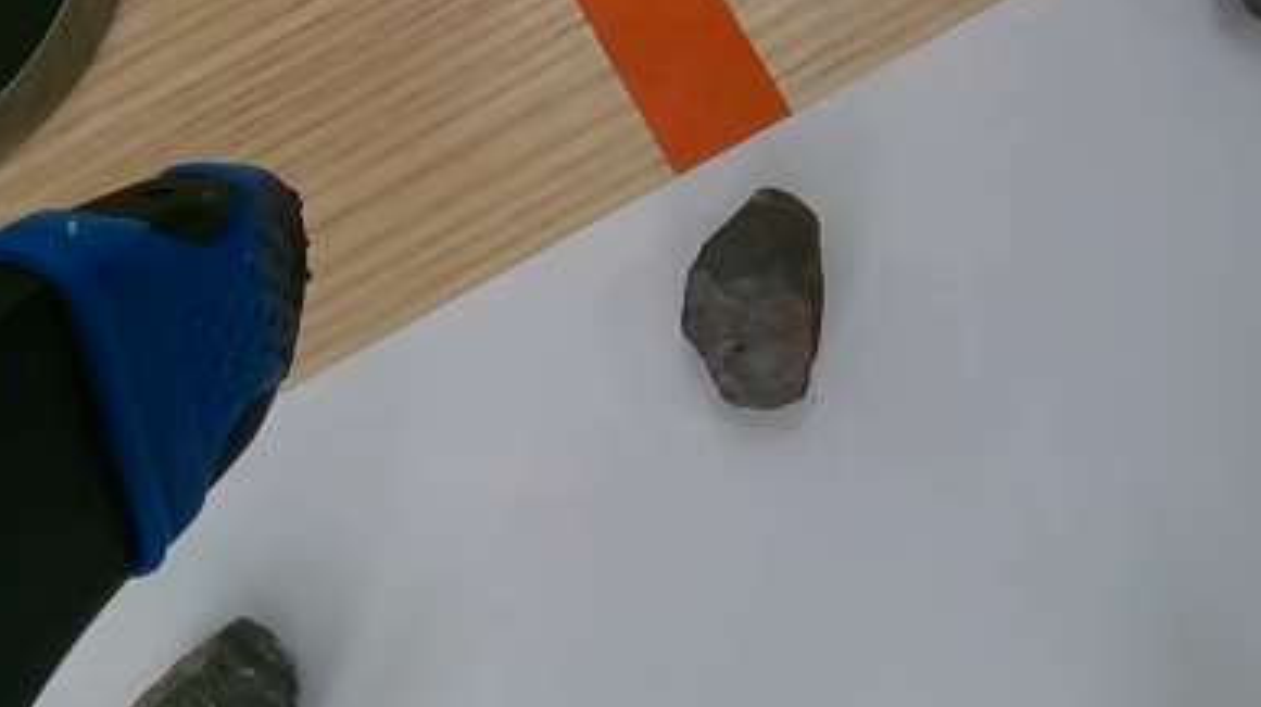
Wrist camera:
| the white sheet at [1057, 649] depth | 17.7 centimetres |
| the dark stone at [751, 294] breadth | 1.8 centimetres |
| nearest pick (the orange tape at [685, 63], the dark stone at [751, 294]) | The dark stone |
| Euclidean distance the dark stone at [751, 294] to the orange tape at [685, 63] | 4.8 centimetres |
